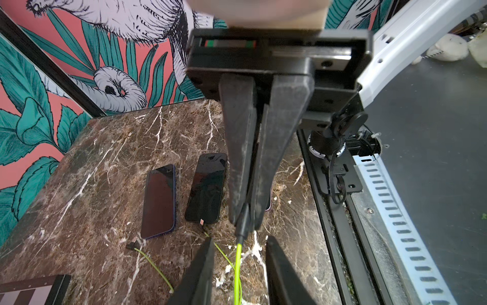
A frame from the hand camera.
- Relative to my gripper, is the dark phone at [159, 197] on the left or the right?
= left
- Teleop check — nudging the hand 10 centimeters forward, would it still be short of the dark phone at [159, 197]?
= yep
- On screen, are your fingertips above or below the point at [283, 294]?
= above
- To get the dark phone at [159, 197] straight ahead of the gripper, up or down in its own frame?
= down
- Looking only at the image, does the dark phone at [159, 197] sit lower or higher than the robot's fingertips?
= higher
